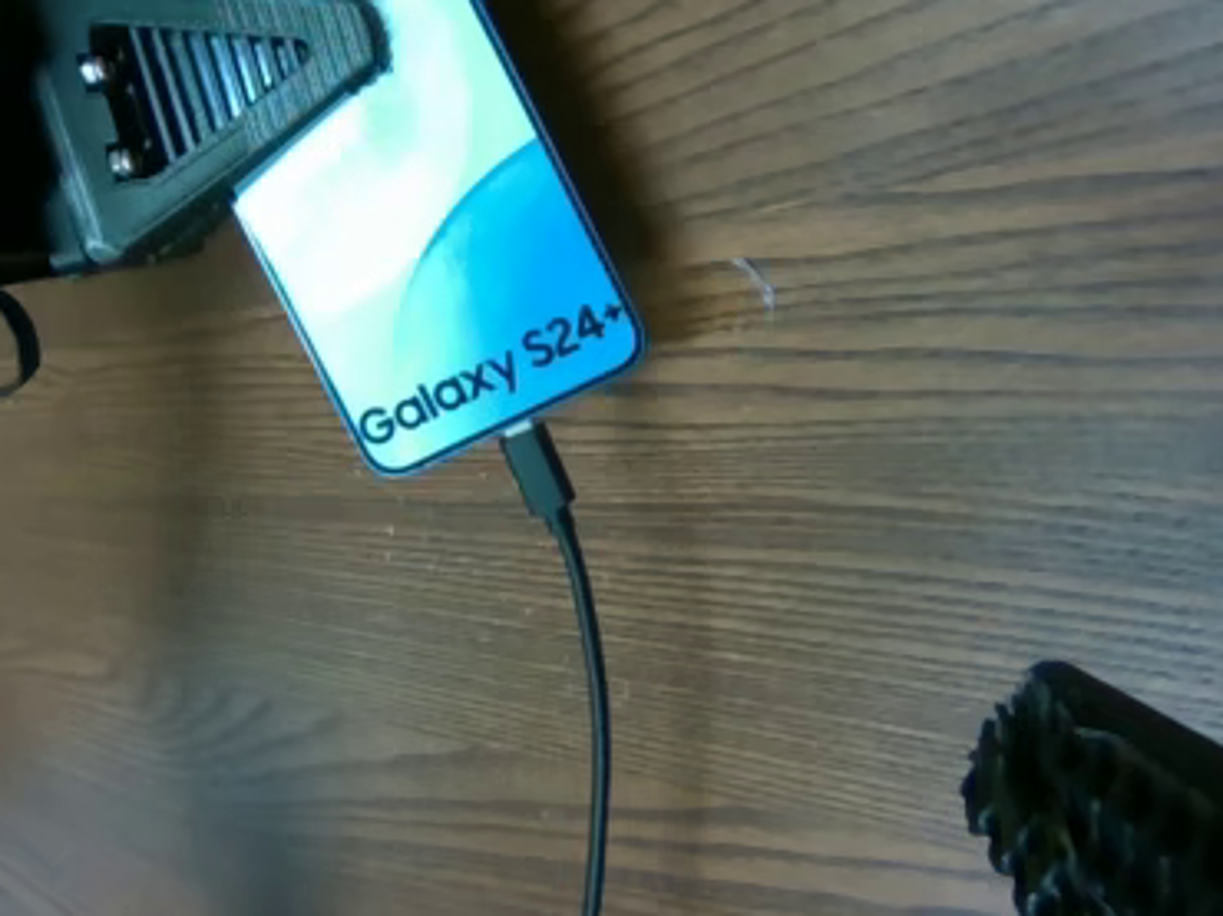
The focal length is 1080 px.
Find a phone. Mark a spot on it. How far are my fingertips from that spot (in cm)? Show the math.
Where the fingertips would meet: pixel (486, 714), depth ~ 9.5 cm
Phone: pixel (414, 223), depth ~ 25.1 cm
Ahead = object depth - fingertip depth = 25.1 - 9.5 = 15.6 cm
Right of the fingertips ~ -1.7 cm
Down from the fingertips ~ -5.7 cm
Straight-line distance = sqrt(ahead**2 + right**2 + down**2) = sqrt(15.6**2 + (-1.7)**2 + (-5.7)**2) = 16.7 cm
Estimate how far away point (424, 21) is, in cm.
24.5
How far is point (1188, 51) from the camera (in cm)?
19.2
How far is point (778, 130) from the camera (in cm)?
24.5
